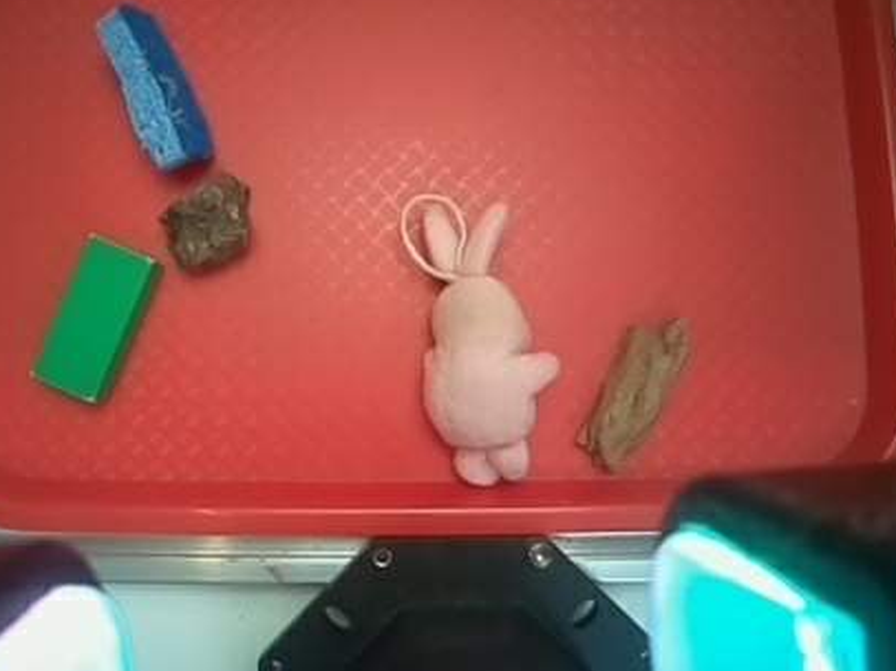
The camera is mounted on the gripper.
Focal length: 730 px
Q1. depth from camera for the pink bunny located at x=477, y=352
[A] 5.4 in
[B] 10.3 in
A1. B

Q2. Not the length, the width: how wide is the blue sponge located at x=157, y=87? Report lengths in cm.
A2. 2.5 cm

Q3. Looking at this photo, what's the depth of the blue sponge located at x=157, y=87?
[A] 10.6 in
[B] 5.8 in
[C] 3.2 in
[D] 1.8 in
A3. A

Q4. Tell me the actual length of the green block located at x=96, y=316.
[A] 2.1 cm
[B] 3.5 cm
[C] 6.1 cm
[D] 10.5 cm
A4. C

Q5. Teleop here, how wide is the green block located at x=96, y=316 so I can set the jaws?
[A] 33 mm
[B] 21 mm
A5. A

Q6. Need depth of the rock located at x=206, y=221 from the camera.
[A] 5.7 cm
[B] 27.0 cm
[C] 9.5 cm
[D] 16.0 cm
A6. B

